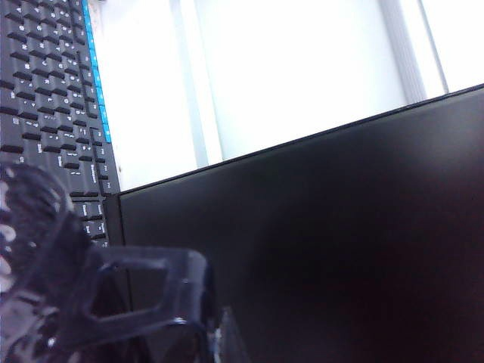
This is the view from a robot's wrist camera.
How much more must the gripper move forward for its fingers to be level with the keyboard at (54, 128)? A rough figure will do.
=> Around 25 cm to go.
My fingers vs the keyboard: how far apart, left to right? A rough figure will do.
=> 18 cm to the left, more or less.
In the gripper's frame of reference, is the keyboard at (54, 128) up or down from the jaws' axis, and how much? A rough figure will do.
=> It's 5 cm down in the gripper's frame.
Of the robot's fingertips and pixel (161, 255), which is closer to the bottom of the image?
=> The robot's fingertips are closer to the bottom edge than pixel (161, 255).
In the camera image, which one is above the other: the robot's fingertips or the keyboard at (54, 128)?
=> In the camera image, the keyboard at (54, 128) is above the robot's fingertips.
